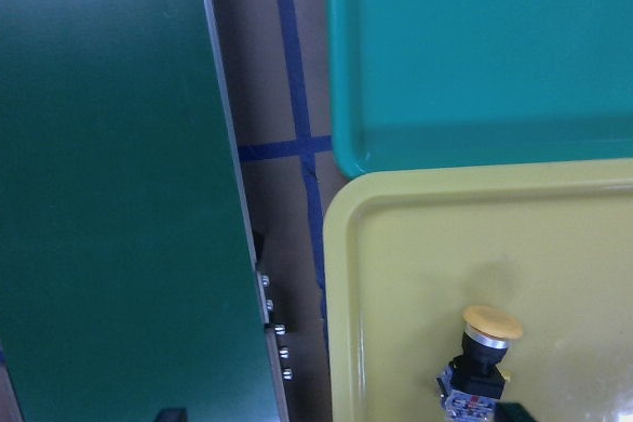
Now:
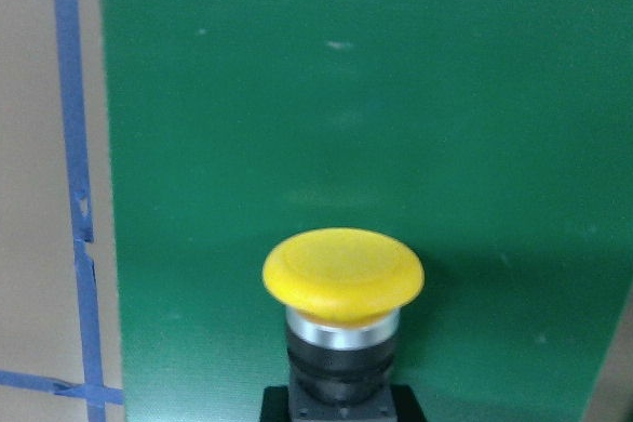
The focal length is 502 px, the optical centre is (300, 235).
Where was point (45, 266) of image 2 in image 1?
out of view
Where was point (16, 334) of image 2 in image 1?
out of view
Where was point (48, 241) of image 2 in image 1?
out of view
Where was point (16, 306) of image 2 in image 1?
out of view
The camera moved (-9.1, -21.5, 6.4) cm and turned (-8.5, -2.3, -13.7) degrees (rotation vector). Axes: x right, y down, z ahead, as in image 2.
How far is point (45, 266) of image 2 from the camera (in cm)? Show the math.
Match in image 1: out of view, so can't triangulate
Depth ≈ 24.1 cm
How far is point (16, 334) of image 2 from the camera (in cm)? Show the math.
Match in image 1: out of view, so can't triangulate
Depth ≈ 25.9 cm
